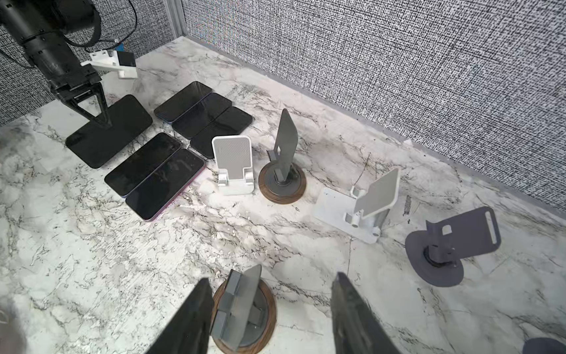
### How far off is the wood-base stand @ x=244, y=316 from whoever took this picture (cm)? No need to be exact.
Roughly 20 cm.

### distance camera point x=110, y=317
Answer in cm. No need to be exact.
30 cm, roughly.

### What's the depth to point x=340, y=327 (cm)? No need to be exact.
Roughly 9 cm.

### Depth reading at point x=202, y=71 (cm)? No need to be exact.
Depth: 62 cm.

